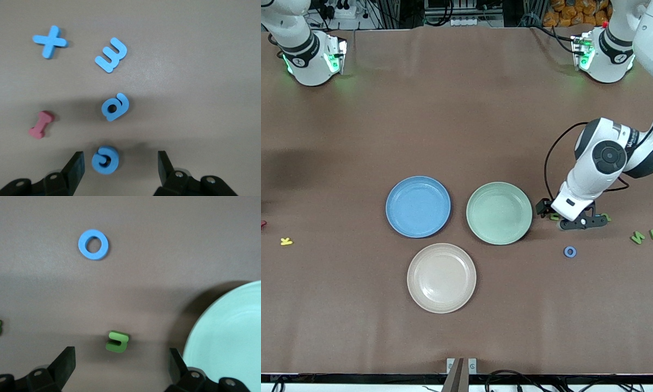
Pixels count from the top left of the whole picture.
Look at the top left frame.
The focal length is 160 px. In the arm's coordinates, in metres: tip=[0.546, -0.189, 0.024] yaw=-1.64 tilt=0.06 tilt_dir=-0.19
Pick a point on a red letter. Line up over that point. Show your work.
Red letter: at (40, 124)
Spot straight below the gripper: (122, 145)
Offset right in the picture ≈ -0.094 m
Offset up in the picture ≈ 0.030 m
Picture right, in the arm's axes = (cos(yaw), sin(yaw)) = (cos(-1.64), sin(-1.64)) = (-0.069, -0.998)
Picture up, in the arm's axes = (-sin(yaw), cos(yaw)) = (0.998, -0.069)
Move = offset right * picture right + offset up * picture up = -0.094 * (-0.069, -0.998) + 0.030 * (0.998, -0.069) = (0.036, 0.092) m
Target = tip + move = (0.546, -0.189) + (0.036, 0.092) = (0.582, -0.097) m
Distance to move = sqrt(0.036^2 + 0.092^2) = 0.099 m
Lined up already (within 0.02 m)? 0.099 >= 0.02, so no
